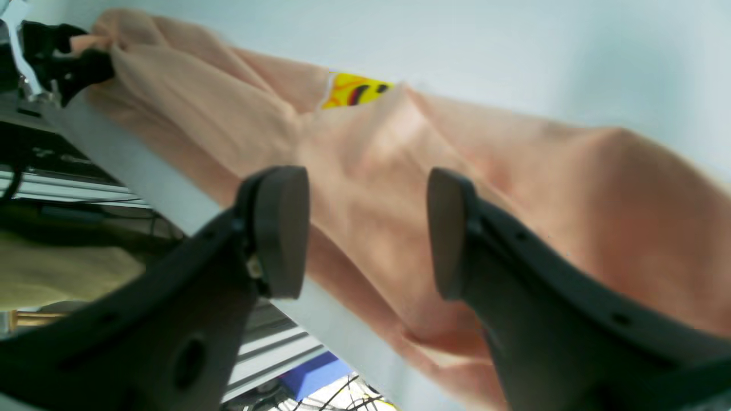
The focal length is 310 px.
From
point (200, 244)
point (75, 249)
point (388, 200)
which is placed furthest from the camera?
point (75, 249)

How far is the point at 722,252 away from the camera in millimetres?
143

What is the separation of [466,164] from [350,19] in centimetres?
15.2

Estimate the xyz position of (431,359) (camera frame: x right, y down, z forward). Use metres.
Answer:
(0.041, 0.098, 0.199)

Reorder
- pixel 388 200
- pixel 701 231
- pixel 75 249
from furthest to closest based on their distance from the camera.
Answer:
pixel 75 249 > pixel 388 200 > pixel 701 231

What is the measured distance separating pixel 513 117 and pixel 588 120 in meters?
0.04

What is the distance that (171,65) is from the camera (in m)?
0.33

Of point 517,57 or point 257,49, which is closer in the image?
point 517,57

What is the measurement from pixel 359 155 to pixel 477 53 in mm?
102

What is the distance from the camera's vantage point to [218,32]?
0.32 m

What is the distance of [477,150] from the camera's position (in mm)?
199

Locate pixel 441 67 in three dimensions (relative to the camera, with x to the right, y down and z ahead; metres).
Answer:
(0.051, -0.095, 0.213)

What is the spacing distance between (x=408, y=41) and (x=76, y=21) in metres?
0.59

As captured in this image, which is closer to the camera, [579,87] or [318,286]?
[579,87]

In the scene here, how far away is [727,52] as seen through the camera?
14.8 cm

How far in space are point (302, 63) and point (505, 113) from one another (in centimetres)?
17.2

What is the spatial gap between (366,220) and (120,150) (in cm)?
36.7

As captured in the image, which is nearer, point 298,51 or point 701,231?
point 701,231

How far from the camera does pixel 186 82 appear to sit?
0.31m

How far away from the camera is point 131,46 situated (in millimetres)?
368

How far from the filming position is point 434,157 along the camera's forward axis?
0.21 meters

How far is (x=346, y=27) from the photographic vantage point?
0.25 m

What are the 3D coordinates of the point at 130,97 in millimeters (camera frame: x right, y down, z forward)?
(-287, -132, 378)
